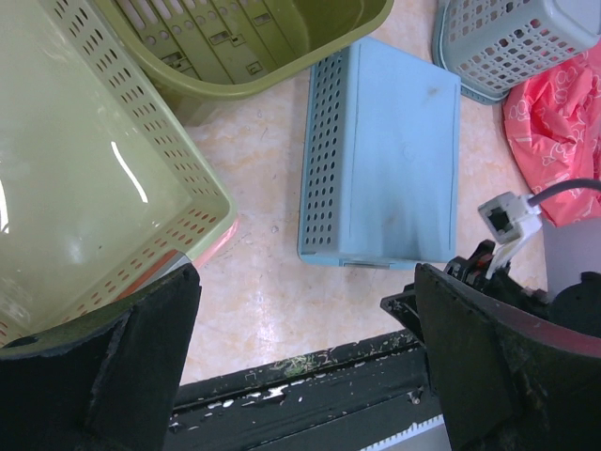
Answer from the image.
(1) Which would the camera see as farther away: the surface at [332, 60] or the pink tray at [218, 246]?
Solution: The surface at [332, 60]
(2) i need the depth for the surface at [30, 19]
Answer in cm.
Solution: 32.7 cm
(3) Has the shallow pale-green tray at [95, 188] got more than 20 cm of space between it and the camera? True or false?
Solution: True
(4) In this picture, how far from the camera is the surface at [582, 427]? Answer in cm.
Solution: 6.1 cm
